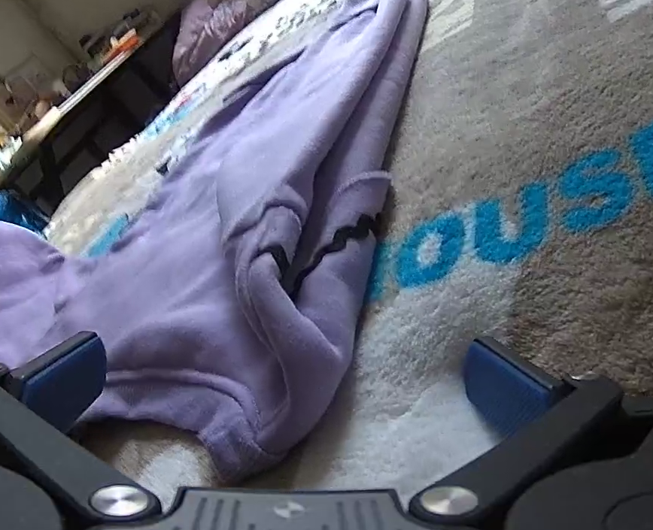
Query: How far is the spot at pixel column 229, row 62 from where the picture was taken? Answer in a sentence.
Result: The photo places the spot at pixel column 229, row 62 at a depth of 41.3 inches.
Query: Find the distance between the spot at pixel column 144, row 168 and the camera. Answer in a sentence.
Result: The camera is separated from the spot at pixel column 144, row 168 by 30.4 inches.
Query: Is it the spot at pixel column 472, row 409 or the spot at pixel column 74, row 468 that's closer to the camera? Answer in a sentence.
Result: Of the spot at pixel column 472, row 409 and the spot at pixel column 74, row 468, the one in front from the camera's view is the spot at pixel column 74, row 468.
